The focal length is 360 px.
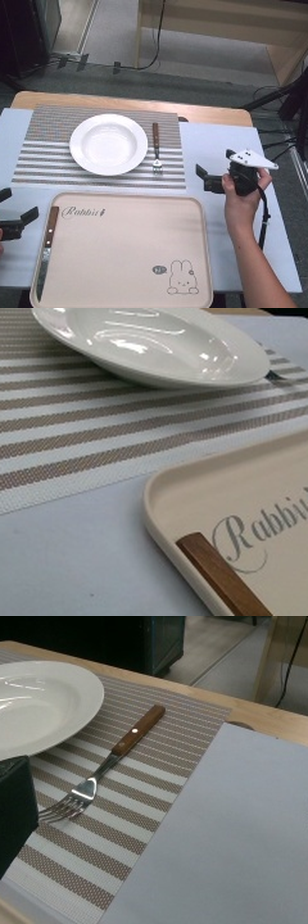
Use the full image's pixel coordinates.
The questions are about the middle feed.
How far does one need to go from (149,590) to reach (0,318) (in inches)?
11.78

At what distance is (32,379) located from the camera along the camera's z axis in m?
0.26

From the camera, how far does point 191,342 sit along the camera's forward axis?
1.244ft

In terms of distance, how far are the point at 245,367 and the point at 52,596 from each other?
0.824 ft

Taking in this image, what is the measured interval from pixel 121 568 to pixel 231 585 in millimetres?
48

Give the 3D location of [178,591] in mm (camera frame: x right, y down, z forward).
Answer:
(10, 57, 160)

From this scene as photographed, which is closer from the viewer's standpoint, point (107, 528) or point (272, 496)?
point (107, 528)

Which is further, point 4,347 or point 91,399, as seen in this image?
point 4,347

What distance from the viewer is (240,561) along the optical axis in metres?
0.18

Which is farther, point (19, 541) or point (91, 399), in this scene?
point (91, 399)

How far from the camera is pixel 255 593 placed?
0.17 m

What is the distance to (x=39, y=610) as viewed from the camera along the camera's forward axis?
13.7cm

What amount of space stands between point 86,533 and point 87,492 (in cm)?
2.7

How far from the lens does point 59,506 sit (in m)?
0.18

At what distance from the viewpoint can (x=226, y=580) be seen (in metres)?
0.15

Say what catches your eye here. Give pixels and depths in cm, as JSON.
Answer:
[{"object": "plate", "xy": [148, 330], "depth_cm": 38.4}, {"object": "knife", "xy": [238, 600], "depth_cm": 14.9}]

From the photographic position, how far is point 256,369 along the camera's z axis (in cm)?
31.0

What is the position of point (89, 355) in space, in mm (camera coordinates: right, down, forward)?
(-44, -72, 243)
